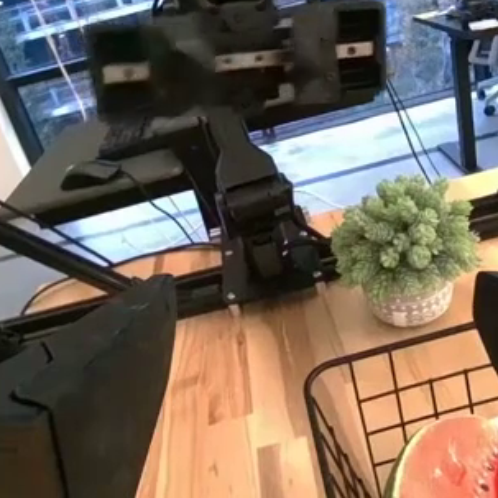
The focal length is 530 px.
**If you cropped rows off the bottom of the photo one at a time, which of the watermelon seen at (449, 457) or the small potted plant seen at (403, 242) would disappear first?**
the watermelon

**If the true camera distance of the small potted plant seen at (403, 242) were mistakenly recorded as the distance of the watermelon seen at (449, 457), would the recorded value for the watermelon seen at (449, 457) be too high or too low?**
too high

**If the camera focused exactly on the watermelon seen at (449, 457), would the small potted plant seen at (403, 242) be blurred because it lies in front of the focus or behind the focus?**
behind the focus

